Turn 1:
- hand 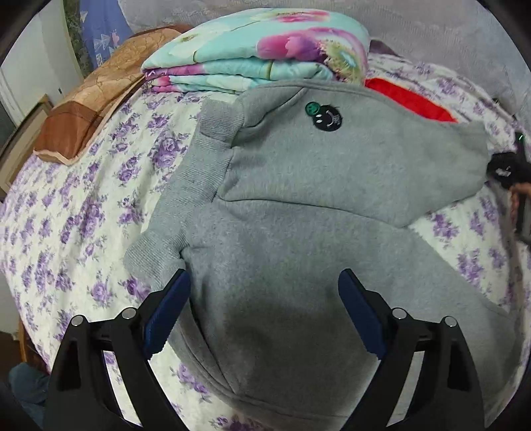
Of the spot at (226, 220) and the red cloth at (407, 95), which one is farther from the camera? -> red cloth at (407, 95)
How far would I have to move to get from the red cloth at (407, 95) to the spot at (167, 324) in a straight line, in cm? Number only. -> 47.9
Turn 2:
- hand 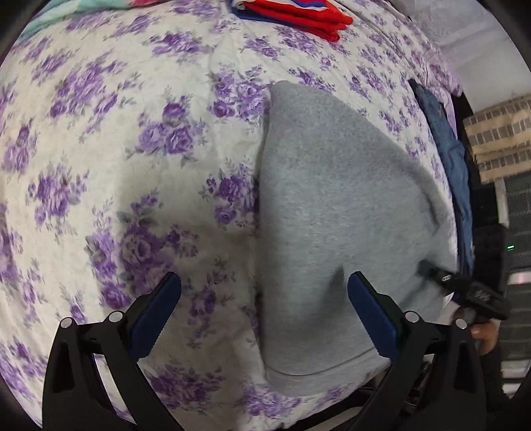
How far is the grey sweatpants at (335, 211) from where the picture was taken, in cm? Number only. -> 13.6
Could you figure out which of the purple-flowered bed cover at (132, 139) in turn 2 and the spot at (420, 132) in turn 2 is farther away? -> spot at (420, 132) in turn 2
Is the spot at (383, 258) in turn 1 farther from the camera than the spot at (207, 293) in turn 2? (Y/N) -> Y
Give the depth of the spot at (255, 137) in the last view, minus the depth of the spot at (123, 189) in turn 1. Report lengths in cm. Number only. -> -6.4
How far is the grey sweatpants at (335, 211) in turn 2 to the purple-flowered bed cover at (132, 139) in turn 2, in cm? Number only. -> 15.0
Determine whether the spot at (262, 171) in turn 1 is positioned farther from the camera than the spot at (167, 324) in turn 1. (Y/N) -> Y
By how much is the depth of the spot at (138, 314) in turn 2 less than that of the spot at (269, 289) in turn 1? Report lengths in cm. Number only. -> 7.8
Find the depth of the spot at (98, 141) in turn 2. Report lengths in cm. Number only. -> 10.1
